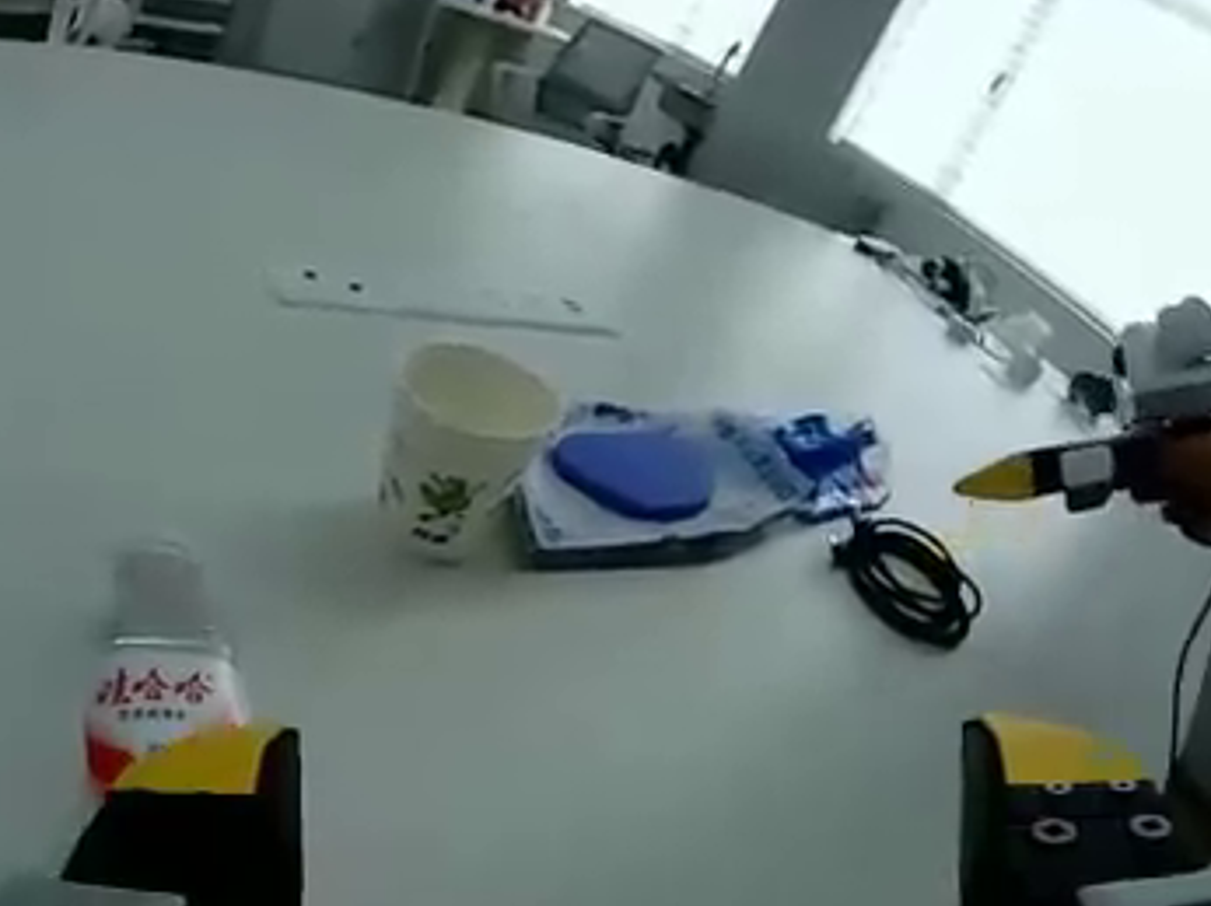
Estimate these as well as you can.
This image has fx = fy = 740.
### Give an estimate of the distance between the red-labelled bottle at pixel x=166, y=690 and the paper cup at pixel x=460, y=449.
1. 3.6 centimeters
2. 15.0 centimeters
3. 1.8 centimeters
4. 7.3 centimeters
2

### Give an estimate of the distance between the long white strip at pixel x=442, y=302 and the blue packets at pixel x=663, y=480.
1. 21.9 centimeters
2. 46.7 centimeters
1

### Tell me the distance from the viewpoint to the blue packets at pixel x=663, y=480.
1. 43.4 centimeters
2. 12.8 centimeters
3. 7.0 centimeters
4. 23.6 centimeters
1

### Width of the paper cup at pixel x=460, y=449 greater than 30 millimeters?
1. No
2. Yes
2

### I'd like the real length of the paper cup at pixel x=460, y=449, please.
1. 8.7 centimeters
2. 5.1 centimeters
1

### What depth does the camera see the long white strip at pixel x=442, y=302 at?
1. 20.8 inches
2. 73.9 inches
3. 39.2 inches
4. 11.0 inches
1

